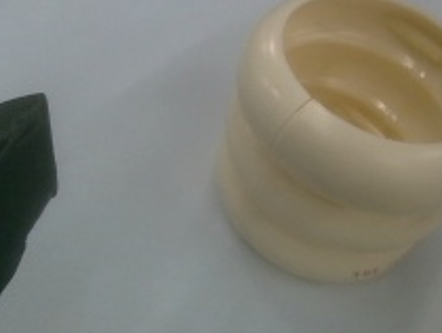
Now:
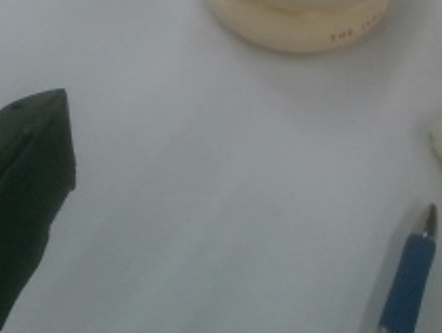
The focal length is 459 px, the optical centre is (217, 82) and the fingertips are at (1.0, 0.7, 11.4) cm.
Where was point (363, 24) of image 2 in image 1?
[387, 264]
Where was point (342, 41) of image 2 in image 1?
[363, 277]
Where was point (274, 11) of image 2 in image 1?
[294, 236]
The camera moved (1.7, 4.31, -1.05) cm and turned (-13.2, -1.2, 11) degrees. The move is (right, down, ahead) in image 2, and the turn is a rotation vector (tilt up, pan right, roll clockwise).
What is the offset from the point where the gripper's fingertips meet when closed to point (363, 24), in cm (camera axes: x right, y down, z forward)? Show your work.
Match in image 1: (387, 264)
Lens distortion: small
Without the rotation = (387, 264) rotated by (13.2, 1.2, -11) degrees = (409, 117)
Shift in y = 117 - 24 = 93 px
Pixels from centre = 117 - 82 = 35 px
Depth = (focal length * move down - pixels from centre * move ahead) / shift = (459 * 4.31 - 35 * (-1.05)) / 93 = (1978.29 - (-36.75)) / 93 = 2015.04 / 93 = 21.7 cm
Right of the camera = (x - centre x) * depth / focal length = (363 - 217) * 21.7 / 459 = 6.9 cm
Down from the camera = (y - centre y) * depth / focal length = (24 - 82) * 21.7 / 459 = -2.7 cm
Offset = (right, down, depth) - fingertips = (6.9, -2.7, 21.7) - (1.0, 0.7, 11.4) = (5.9, -3.4, 10.3) cm
If I closed now, would that point be between the fingertips? no
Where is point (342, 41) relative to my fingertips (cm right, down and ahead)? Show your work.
Match in image 1: (363, 277)
Lens distortion: small
Without the rotation = (363, 277) rotated by (13.2, 1.2, -11) degrees = (388, 133)
Shift in y = 133 - 41 = 92 px
Pixels from centre = 133 - 82 = 51 px
Depth = (focal length * move down - pixels from centre * move ahead) / shift = (459 * 4.31 - 51 * (-1.05)) / 92 = (1978.29 - (-53.55)) / 92 = 2031.84 / 92 = 22.1 cm
Right of the camera = (x - centre x) * depth / focal length = (342 - 217) * 22.1 / 459 = 6.0 cm
Down from the camera = (y - centre y) * depth / focal length = (41 - 82) * 22.1 / 459 = -2.0 cm
Offset = (right, down, depth) - fingertips = (6.0, -2.0, 22.1) - (1.0, 0.7, 11.4) = (5.0, -2.7, 10.7) cm
If I closed now, would that point be between the fingertips? no
